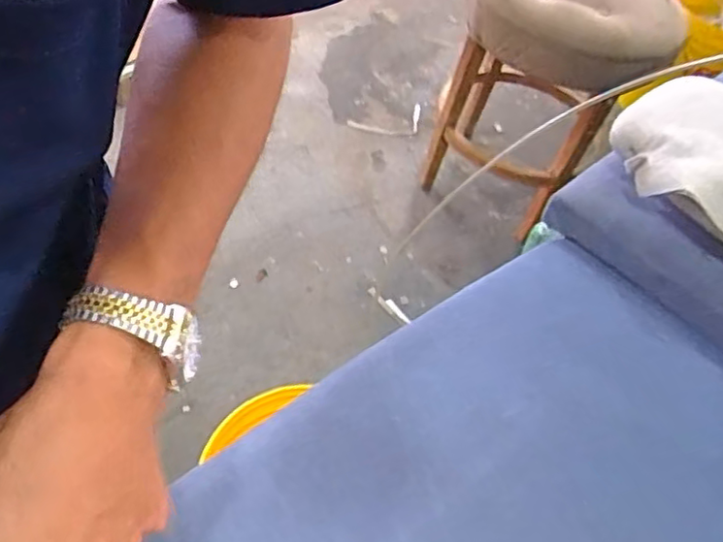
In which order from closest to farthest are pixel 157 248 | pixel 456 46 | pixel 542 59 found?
pixel 157 248
pixel 542 59
pixel 456 46

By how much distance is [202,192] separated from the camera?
0.982ft

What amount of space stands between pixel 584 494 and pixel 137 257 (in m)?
0.41

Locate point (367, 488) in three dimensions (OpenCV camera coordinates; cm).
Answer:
(0.2, 16.3, 50.2)

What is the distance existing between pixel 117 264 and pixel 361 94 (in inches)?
79.29

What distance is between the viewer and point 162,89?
0.31 m

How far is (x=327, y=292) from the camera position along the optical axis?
155.8 cm

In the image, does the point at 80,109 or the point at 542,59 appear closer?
the point at 80,109

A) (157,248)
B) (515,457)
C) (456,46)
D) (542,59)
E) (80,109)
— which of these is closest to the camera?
(80,109)

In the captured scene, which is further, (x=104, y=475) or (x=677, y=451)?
(x=677, y=451)

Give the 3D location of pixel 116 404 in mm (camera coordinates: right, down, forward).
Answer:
(-103, 56, 262)

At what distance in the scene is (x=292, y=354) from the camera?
1.48 m

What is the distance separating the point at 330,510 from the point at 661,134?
48.7 centimetres

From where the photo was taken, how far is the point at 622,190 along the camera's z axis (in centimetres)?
68.6

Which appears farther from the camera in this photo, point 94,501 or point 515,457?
point 515,457

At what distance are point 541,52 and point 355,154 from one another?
0.66m

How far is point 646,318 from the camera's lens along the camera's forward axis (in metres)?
0.65

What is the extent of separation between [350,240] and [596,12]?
76.2 centimetres

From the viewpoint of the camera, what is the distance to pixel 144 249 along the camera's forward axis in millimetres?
275

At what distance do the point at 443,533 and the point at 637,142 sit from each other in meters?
0.43

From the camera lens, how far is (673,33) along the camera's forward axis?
1386mm

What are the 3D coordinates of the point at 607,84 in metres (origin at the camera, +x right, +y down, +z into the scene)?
(0.492, -0.383, 1.379)

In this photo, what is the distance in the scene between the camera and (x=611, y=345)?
632mm
